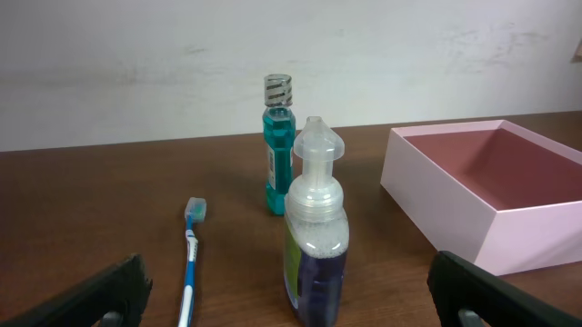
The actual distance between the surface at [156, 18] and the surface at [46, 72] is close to 0.22 meters.
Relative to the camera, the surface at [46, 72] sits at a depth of 0.51 meters.
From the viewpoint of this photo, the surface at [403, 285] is 0.30 meters away.
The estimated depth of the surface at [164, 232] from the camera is 0.36 meters.
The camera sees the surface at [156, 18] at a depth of 0.50 meters.
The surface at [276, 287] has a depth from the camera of 0.29 meters.
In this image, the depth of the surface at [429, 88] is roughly 0.66 meters.
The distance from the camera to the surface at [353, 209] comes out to 0.41 meters.
